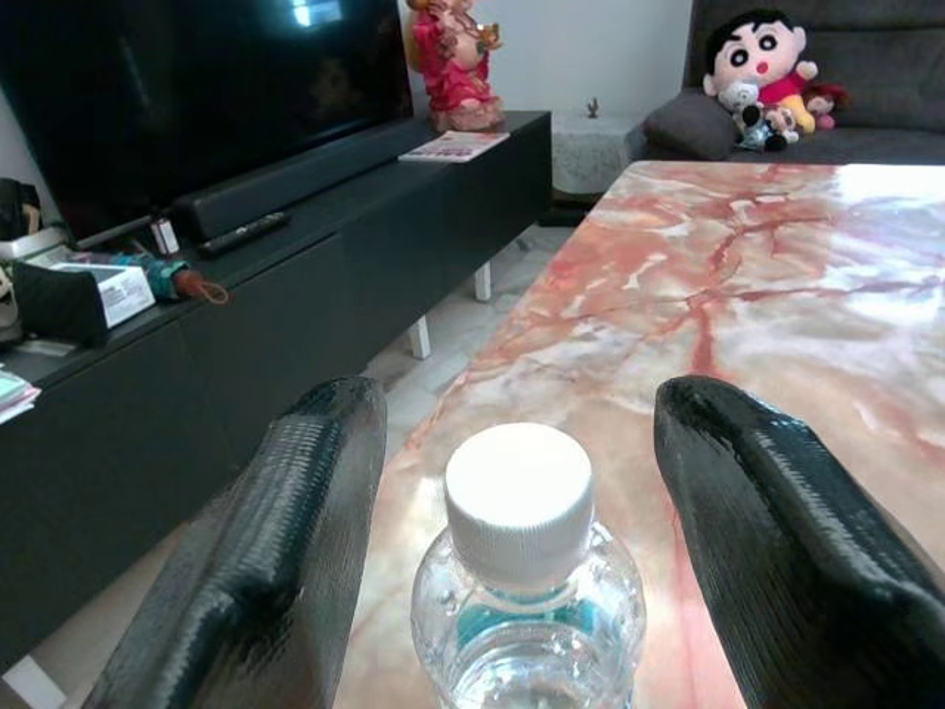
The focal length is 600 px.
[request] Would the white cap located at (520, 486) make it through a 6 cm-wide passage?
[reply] yes
